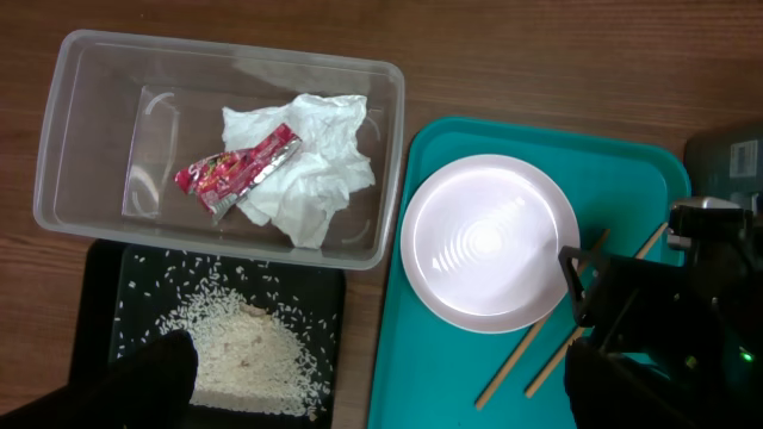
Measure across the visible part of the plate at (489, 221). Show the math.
Real span ~ 18.6 cm
Edge pixels: (464, 327), (512, 158)
Span in pixels = sqrt((512 - 464)**2 + (327 - 158)**2) = 176 px
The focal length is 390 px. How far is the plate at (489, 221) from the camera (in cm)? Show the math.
Depth = focal length * real span / span in pixels = 390 * 18.6 / 176 = 41.2 cm
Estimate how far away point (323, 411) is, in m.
0.42
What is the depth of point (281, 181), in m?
0.41
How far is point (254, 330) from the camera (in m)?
0.42
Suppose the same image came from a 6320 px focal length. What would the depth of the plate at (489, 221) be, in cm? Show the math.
Depth = focal length * real span / span in pixels = 6320 * 18.6 / 176 = 667.9 cm
